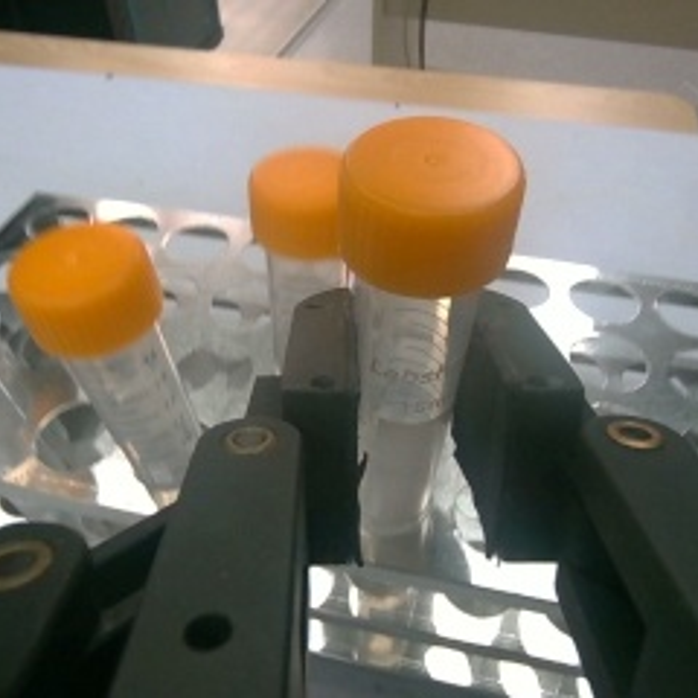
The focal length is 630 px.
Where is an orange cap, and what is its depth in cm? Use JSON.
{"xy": [431, 181], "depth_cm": 5.9}
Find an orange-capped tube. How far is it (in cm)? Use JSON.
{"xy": [85, 283], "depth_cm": 9.2}
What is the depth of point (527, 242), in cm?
30.8
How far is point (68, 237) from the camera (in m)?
0.098
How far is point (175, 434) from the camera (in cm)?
12.4
